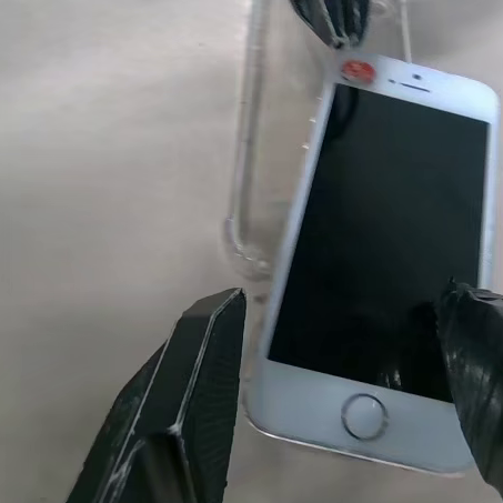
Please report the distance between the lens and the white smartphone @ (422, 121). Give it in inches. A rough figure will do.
The depth is 5 inches.

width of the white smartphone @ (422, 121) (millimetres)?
It's about 56 millimetres across.

